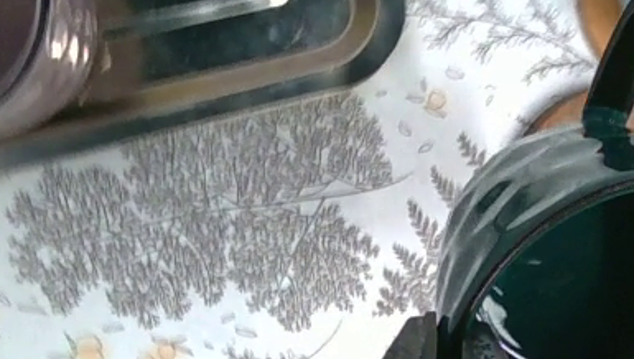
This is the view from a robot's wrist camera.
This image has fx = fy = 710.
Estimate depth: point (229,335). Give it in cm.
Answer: 31.1 centimeters.
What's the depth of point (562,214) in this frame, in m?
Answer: 0.115 meters.
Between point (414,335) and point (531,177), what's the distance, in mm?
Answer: 40 millimeters.
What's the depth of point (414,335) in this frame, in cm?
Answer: 12.4 centimeters.
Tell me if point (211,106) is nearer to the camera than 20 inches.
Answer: Yep.
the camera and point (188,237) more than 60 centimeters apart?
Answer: Nope.
